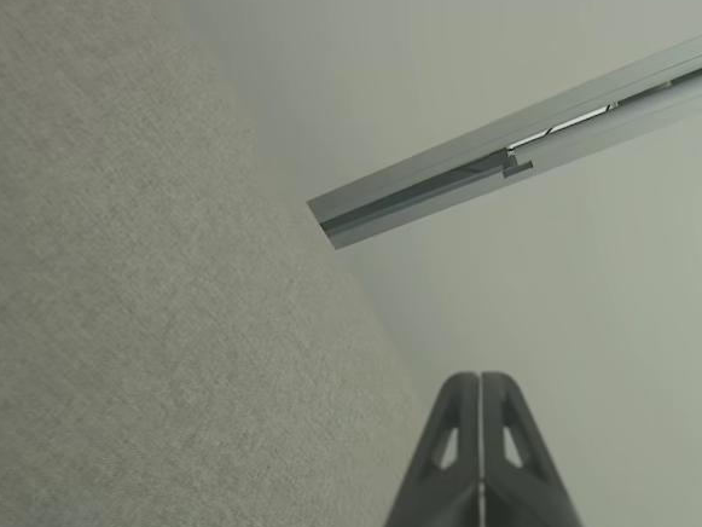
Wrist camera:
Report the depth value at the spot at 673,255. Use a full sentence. The spot at 673,255 has a depth from the camera of 26.7 inches.
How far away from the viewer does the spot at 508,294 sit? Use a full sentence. The estimated depth of the spot at 508,294 from the camera is 29.3 inches.
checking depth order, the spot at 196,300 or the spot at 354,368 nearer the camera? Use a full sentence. Of the spot at 354,368 and the spot at 196,300, the one nearer the lens is the spot at 196,300.
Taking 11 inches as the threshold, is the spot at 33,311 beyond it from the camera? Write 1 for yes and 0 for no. 0
